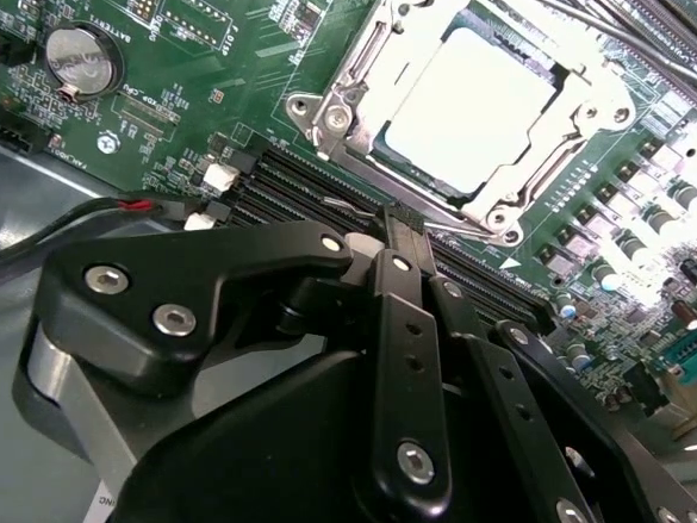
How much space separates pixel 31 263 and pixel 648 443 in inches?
9.84

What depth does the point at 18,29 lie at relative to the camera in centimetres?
14.9

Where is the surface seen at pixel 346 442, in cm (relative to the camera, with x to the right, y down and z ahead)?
(0.0, 2.8, 7.2)

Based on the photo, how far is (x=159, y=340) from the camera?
0.227 ft

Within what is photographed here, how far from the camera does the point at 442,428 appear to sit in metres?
0.074

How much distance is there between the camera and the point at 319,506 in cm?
6.2

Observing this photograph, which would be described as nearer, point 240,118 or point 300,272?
point 300,272

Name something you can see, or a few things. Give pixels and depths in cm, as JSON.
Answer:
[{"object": "silvery-grey square cpu", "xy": [473, 105], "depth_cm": 15.1}]

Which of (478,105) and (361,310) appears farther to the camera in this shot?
(478,105)

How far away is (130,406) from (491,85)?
0.440 feet

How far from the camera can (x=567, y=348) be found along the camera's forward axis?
0.214 meters

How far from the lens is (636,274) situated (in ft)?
0.630

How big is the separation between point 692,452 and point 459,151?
0.163 metres

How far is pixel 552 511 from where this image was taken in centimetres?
6.6

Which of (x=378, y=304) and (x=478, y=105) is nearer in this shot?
(x=378, y=304)

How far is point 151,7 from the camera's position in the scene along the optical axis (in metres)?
0.145

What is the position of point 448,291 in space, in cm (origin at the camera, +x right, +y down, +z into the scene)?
(2.7, 0.8, 12.8)
